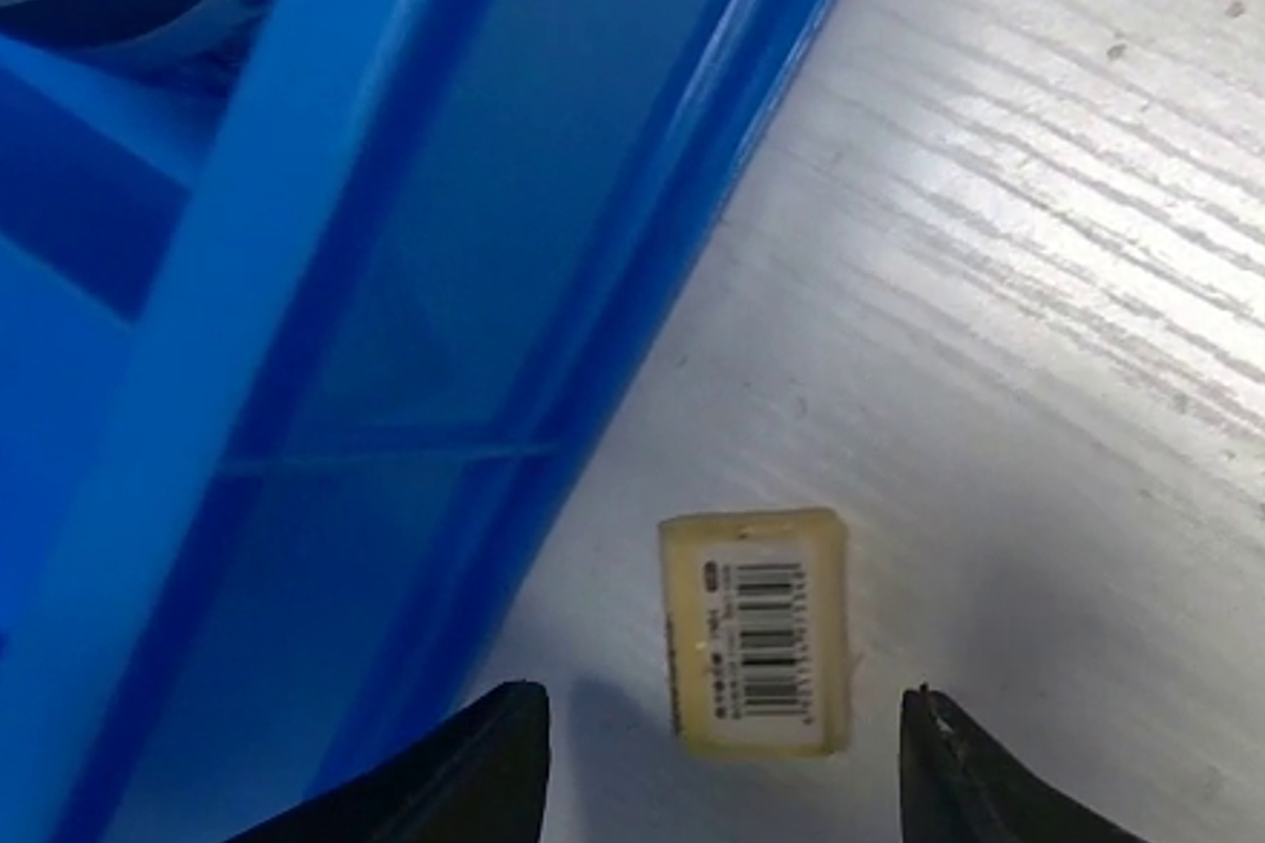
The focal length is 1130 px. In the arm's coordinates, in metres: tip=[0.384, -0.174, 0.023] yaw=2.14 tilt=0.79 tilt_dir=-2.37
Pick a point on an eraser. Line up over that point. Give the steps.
Eraser: pixel (757, 634)
Where the gripper would land: (717, 707)
Error right in the image: about 0.006 m
Error up in the image: about 0.009 m
Image right, in the arm's axes = (cos(yaw), sin(yaw)) = (cos(2.14), sin(2.14)) = (-0.539, 0.842)
Image up, in the arm's axes = (-sin(yaw), cos(yaw)) = (-0.842, -0.539)
Move = error right * image right + error up * image up = 0.006 * (-0.539, 0.842) + 0.009 * (-0.842, -0.539) = (-0.011, 0.000) m
Target = tip + move = (0.384, -0.174) + (-0.011, 0.000) = (0.373, -0.174) m
Length of the move = sqrt((-0.011)^2 + 0.000^2) = 0.011 m
Lined up already (within 0.02 m)? 0.011 < 0.02, so yes
